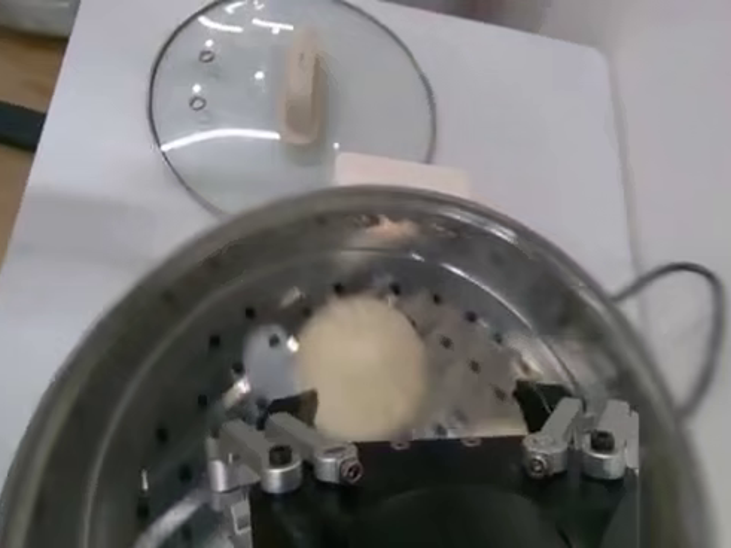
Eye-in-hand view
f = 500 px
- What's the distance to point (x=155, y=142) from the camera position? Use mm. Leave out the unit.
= 466
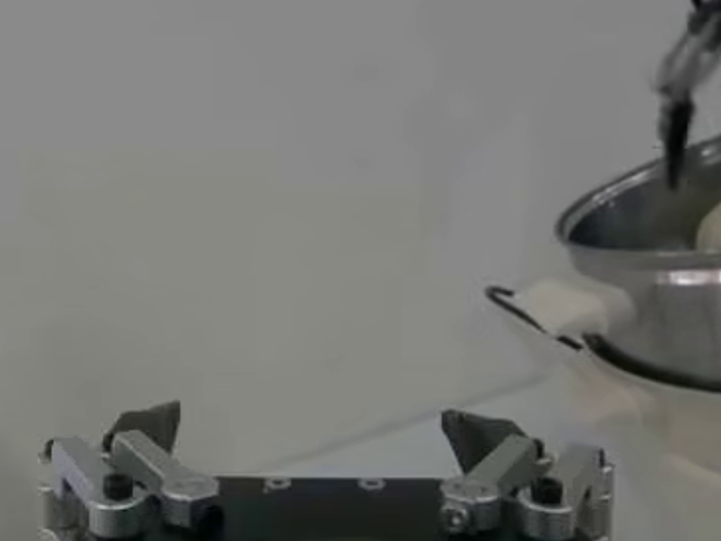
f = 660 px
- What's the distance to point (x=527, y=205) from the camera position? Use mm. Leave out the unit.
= 697
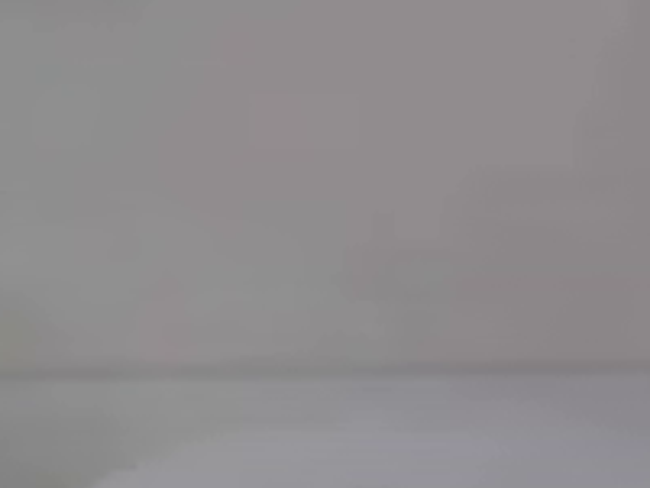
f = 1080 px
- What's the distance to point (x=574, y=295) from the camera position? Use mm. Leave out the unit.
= 731
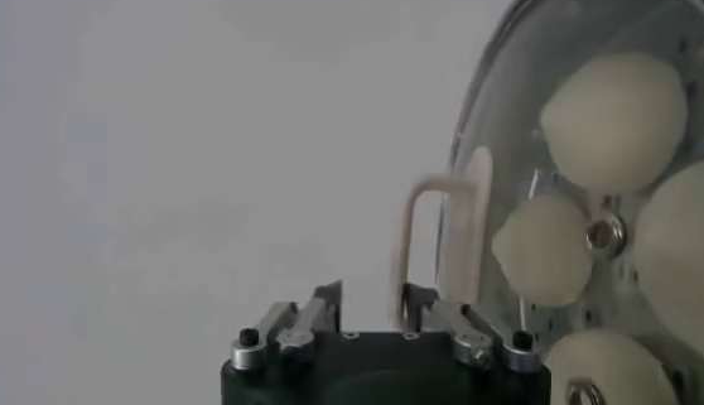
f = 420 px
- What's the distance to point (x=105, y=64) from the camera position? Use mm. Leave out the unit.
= 510
